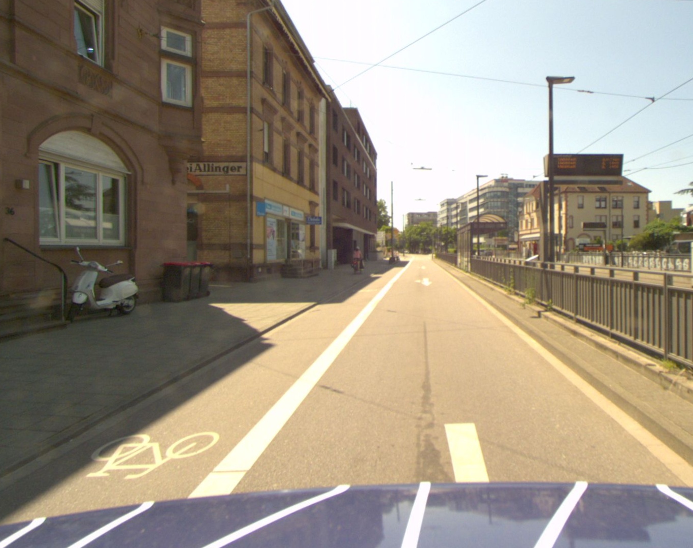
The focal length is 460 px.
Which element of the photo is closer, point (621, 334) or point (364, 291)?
point (621, 334)

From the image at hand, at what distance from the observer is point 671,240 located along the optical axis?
5575cm

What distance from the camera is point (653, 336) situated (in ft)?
14.7

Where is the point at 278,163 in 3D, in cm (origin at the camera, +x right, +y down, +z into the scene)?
(-320, -560, 2412)

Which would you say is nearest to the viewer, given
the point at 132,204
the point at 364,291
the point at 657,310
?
the point at 657,310

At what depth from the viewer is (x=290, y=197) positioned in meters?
26.2

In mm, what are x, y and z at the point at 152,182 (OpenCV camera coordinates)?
(-5008, -2470, 13330)

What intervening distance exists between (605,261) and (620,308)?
30.2 m

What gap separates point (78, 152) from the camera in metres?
11.0

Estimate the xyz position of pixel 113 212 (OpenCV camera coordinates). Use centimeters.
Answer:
(-656, -183, 1480)

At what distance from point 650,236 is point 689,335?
67376 millimetres

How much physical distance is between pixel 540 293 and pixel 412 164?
31.9 meters

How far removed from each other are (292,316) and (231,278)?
396 inches

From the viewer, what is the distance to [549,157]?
8639 millimetres

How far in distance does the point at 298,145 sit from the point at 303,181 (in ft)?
7.77

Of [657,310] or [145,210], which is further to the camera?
[145,210]

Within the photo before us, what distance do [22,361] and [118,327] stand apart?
8.90ft

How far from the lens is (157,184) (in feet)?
44.4

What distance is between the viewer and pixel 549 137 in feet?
28.0

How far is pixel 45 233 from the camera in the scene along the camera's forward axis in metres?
10.4

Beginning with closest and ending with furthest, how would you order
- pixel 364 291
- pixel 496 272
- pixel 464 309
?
pixel 464 309 → pixel 496 272 → pixel 364 291

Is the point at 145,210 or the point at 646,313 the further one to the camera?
the point at 145,210

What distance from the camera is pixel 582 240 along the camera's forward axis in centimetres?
6329
